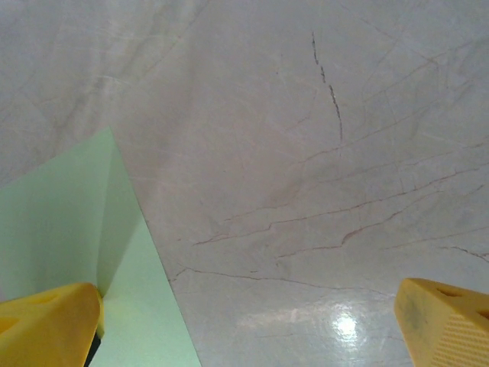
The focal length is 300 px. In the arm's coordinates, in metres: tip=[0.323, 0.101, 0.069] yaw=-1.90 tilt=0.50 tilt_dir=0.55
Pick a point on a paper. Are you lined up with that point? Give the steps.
Paper: at (73, 227)
Spot straight below the gripper: (291, 240)
Error right in the picture ≈ -0.157 m
Error up in the picture ≈ -0.011 m (measured in the arm's xy plane; from this camera angle, the point appears above the landing spot)
Picture right, in the arm's axes = (cos(yaw), sin(yaw)) = (cos(-1.90), sin(-1.90)) = (-0.323, -0.946)
Picture up, in the arm's axes = (-sin(yaw), cos(yaw)) = (0.946, -0.323)
Move = error right · picture right + error up · picture up = -0.157 · (-0.323, -0.946) + (-0.011) · (0.946, -0.323) = (0.040, 0.152) m
New position = tip + move = (0.323, 0.101) + (0.040, 0.152) = (0.363, 0.253) m
Distance to move = √(0.040² + 0.152²) = 0.157 m
Lined up (within 0.02 m)? 0.157 ≥ 0.02, so no
